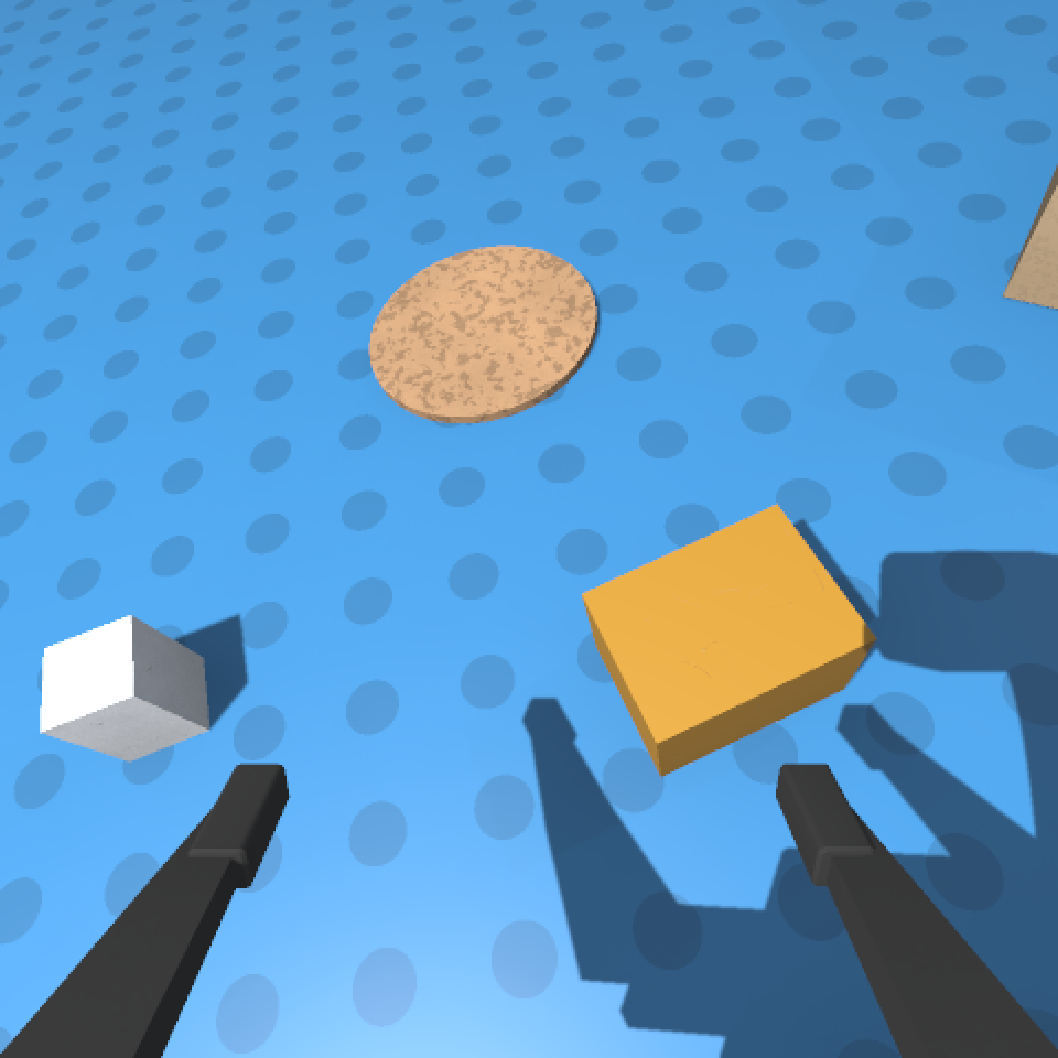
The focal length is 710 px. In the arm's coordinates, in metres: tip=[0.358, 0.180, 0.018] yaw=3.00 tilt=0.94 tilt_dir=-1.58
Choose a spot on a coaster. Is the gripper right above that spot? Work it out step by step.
Coaster: at (483, 333)
Spot straight below the gripper: (588, 841)
Error right in the image: about -0.035 m
Error up in the image: about 0.183 m
Image right, in the arm's axes = (cos(yaw), sin(yaw)) = (cos(3.00), sin(3.00)) = (-0.990, 0.141)
Image up, in the arm's axes = (-sin(yaw), cos(yaw)) = (-0.141, -0.990)
Move = error right * image right + error up * image up = -0.035 * (-0.990, 0.141) + 0.183 * (-0.141, -0.990) = (0.009, -0.186) m
Target = tip + move = (0.358, 0.180) + (0.009, -0.186) = (0.367, -0.006) m
Length of the move = sqrt(0.009^2 + (-0.186)^2) = 0.186 m
Lined up (within 0.02 m)? 0.186 >= 0.02, so no
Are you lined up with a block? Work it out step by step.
Block: at (726, 638)
Spot straight below the gripper: (588, 841)
Error right in the image: about 0.038 m
Error up in the image: about 0.039 m
Image right, in the arm's axes = (cos(yaw), sin(yaw)) = (cos(3.00), sin(3.00)) = (-0.990, 0.141)
Image up, in the arm's axes = (-sin(yaw), cos(yaw)) = (-0.141, -0.990)
Move = error right * image right + error up * image up = 0.038 * (-0.990, 0.141) + 0.039 * (-0.141, -0.990) = (-0.043, -0.033) m
Target = tip + move = (0.358, 0.180) + (-0.043, -0.033) = (0.315, 0.147) m
Length of the move = sqrt((-0.043)^2 + (-0.033)^2) = 0.054 m
Lined up (within 0.02 m)? 0.054 >= 0.02, so no
